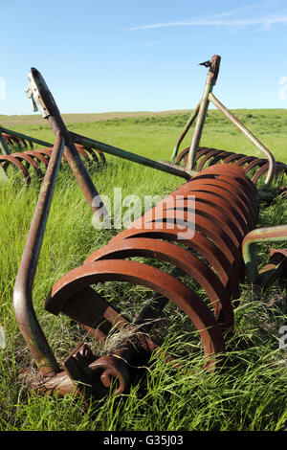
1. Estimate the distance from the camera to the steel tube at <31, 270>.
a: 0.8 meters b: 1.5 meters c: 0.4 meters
b
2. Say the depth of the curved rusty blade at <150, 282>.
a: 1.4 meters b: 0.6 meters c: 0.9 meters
a
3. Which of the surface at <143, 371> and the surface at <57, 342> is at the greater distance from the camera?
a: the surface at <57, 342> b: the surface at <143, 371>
a
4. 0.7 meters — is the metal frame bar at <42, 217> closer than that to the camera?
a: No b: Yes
a
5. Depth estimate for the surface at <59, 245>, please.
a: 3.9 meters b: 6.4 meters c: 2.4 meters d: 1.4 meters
c
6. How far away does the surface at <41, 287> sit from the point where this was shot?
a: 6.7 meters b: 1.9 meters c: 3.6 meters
b
